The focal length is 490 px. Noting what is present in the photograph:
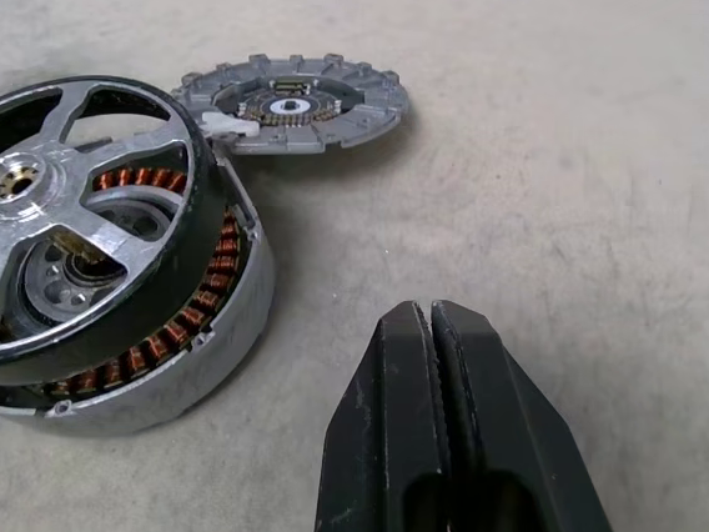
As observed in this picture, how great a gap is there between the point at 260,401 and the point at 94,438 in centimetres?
3.8

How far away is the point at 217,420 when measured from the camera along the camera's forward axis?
0.380 ft

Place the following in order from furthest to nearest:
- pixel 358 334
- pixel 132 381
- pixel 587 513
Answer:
1. pixel 358 334
2. pixel 132 381
3. pixel 587 513

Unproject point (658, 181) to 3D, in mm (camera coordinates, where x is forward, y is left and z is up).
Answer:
(161, -102, 28)

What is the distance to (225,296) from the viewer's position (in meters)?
0.112

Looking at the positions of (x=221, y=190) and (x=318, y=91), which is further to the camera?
(x=318, y=91)

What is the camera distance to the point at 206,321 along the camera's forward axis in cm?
10.9

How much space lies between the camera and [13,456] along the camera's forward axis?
0.367 feet

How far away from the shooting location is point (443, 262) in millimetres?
143

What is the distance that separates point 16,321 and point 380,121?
110 mm

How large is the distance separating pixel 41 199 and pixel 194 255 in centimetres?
3.4

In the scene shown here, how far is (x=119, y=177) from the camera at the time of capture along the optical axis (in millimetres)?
117

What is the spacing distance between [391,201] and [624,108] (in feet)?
0.339

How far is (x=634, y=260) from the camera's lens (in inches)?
5.61

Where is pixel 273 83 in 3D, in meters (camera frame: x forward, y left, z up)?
(0.178, 0.029, 0.066)

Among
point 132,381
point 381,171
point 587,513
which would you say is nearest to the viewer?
point 587,513

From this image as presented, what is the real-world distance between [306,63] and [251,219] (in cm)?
9.2

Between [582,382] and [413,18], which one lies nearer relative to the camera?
[582,382]

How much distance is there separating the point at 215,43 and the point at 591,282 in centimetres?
17.2

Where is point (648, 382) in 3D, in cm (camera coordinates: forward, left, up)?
(12.0, -7.3, -2.9)

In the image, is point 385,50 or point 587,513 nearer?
point 587,513

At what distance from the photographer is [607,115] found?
182 mm

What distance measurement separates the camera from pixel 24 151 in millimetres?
112
